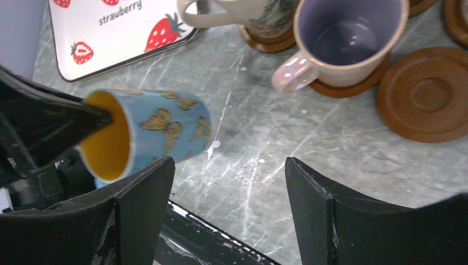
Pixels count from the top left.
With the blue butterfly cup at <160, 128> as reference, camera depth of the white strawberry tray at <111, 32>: farther.
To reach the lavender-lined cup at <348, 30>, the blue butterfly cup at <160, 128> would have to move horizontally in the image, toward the right.
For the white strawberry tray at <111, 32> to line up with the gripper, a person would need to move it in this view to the right.
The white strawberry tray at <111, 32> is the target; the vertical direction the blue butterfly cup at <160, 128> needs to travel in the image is up.
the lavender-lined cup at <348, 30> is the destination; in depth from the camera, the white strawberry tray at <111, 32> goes closer
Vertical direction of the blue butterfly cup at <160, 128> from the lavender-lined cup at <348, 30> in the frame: down
